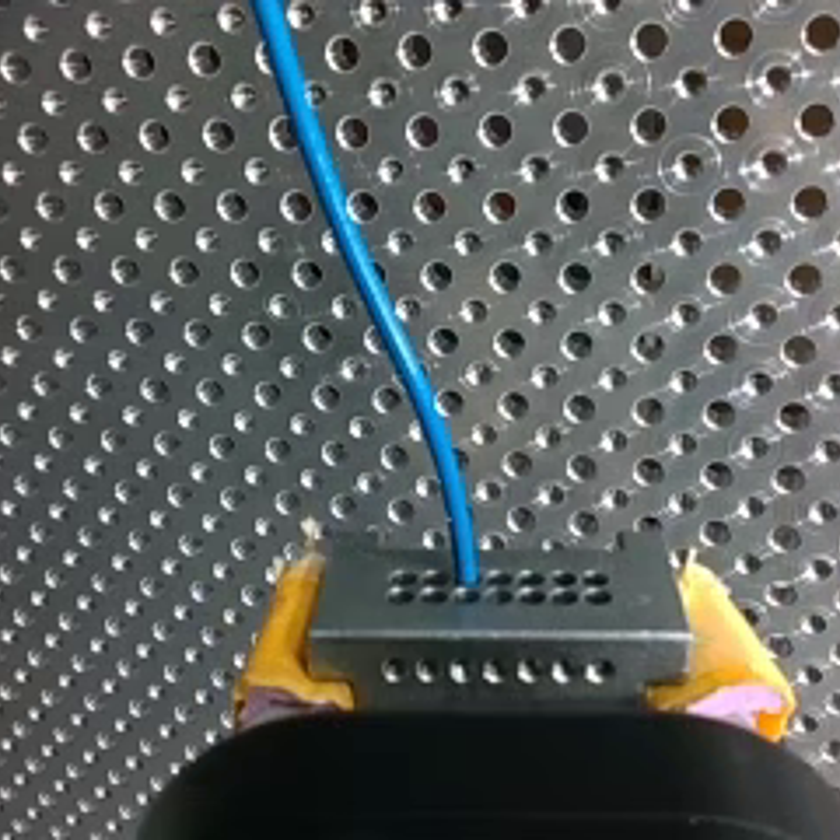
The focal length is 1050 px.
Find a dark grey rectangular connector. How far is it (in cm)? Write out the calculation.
Location: (565, 635)
Edge pixels: (313, 623), (687, 623)
Apparent span = 687 - 313 = 374 px
Real span ≈ 4.0 cm
Depth = focal length * real span / apparent span = 1050 * 4.0 / 374 = 11.2 cm
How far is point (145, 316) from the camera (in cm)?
33.1
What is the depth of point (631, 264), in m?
0.286
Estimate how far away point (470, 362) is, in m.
0.312
